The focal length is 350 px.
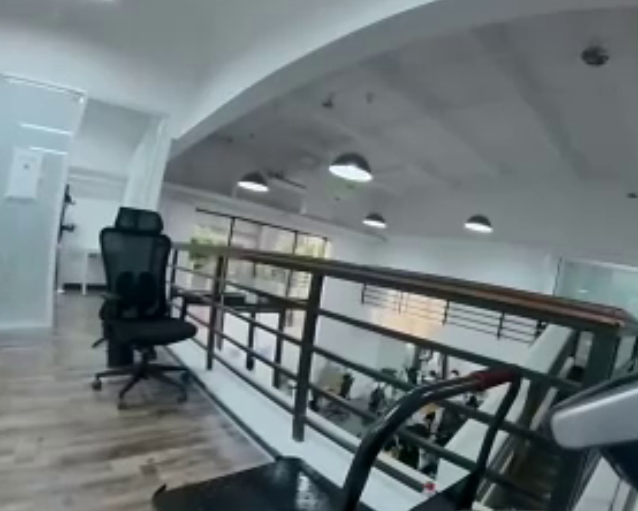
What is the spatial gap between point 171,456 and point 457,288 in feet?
5.192

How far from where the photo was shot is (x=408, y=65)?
395.2 centimetres

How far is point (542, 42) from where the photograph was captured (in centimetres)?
274.8

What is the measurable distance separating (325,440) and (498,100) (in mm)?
4261

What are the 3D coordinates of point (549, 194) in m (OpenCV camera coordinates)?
(4.044, -1.350, 5.562)

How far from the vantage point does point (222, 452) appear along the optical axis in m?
1.721

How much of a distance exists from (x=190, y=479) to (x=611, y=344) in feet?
5.745

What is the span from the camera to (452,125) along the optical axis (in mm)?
4957

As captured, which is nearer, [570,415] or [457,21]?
[570,415]

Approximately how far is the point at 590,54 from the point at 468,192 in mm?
5051

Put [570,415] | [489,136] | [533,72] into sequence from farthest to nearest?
[489,136], [533,72], [570,415]

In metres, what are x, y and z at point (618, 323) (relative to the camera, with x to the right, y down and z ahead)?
(0.720, 0.138, 0.630)

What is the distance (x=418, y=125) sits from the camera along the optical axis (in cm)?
528.6

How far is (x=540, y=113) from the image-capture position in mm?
3820

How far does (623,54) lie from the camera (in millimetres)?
2294

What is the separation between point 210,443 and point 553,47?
4.141m

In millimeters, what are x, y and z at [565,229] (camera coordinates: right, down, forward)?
(4287, -702, 5304)

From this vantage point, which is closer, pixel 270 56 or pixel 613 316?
pixel 613 316

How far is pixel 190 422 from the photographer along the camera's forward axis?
6.672 feet

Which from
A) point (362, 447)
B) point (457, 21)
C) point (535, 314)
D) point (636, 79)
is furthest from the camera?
point (636, 79)

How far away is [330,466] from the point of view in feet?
4.703

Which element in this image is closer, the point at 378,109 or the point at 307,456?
the point at 307,456

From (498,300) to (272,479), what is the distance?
106.4 centimetres
